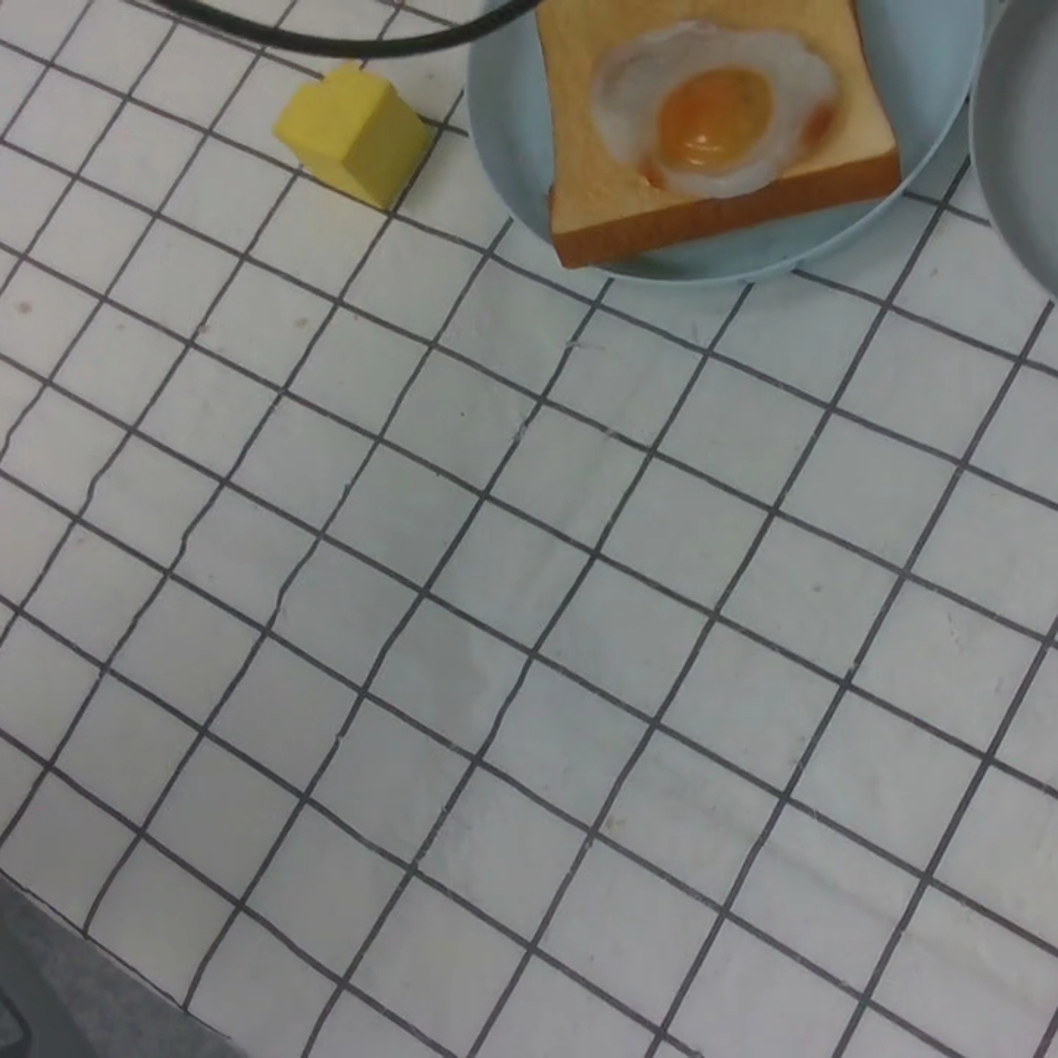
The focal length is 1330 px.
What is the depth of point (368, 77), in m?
0.491
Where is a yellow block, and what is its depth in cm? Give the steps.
Location: (356, 134)
Edge pixels: (322, 181), (388, 80)
Apparent size = √((388 − 322)² + (181 − 80)²) = 121 px
Real size ≈ 4.6 cm
Distance from the camera = focal length × real size ÷ apparent size = 1330 × 4.6 ÷ 121 = 50.6 cm
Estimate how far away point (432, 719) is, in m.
0.449
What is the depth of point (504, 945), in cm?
42.1
